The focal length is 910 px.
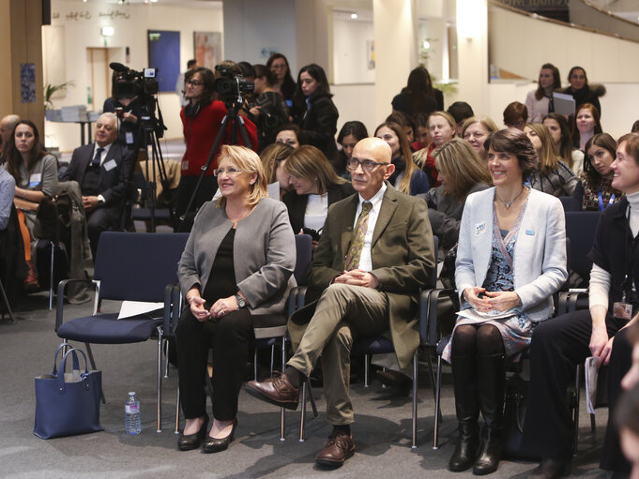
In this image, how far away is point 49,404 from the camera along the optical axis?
4.06 metres

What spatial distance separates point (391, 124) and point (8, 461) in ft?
10.4

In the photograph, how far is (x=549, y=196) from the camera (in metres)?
3.88

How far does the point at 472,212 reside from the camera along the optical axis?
13.1 feet

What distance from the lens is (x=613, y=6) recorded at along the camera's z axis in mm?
13436

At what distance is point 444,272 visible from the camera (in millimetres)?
4358

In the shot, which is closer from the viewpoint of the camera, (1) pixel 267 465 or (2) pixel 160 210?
(1) pixel 267 465

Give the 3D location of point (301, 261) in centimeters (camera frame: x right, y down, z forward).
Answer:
(-9, 11, 448)

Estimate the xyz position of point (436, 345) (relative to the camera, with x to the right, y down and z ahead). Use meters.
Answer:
(0.50, 0.45, 3.86)

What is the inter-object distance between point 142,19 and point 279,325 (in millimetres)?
15815

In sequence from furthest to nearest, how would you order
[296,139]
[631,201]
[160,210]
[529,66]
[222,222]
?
1. [529,66]
2. [160,210]
3. [296,139]
4. [222,222]
5. [631,201]

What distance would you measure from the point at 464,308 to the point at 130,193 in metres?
4.08

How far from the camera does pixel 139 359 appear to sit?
5.47 m

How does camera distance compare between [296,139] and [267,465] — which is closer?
[267,465]

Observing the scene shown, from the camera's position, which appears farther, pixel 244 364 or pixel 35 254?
pixel 35 254

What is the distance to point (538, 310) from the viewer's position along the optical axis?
3807mm

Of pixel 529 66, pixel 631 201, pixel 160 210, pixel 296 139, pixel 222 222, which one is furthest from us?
pixel 529 66

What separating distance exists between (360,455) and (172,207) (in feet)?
14.1

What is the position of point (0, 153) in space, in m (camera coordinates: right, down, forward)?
(-2.28, -0.62, 6.52)

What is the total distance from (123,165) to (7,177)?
1213mm

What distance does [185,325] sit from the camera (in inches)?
158

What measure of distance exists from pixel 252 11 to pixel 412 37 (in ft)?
7.41

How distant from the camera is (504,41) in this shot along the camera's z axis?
13.2 meters
